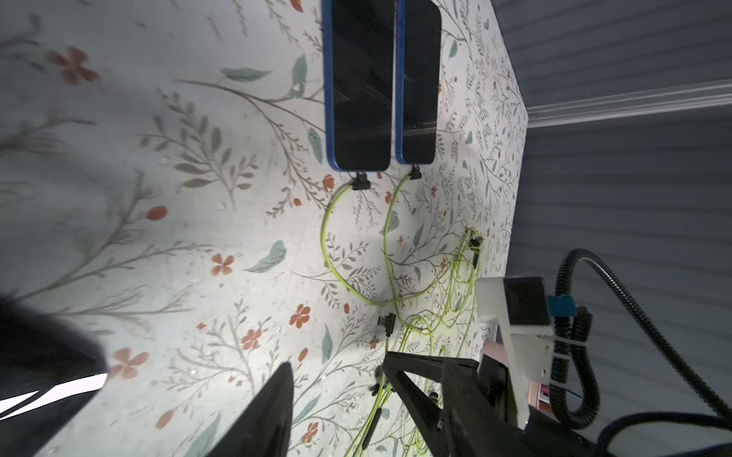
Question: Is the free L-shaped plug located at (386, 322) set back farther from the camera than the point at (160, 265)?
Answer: yes

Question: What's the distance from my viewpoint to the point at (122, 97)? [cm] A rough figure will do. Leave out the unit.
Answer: 10

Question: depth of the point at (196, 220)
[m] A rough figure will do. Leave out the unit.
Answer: 0.13

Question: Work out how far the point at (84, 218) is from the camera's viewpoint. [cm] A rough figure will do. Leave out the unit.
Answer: 10

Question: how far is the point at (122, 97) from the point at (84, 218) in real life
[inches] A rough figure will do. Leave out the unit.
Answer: 2

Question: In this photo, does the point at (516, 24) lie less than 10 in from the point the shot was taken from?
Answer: no

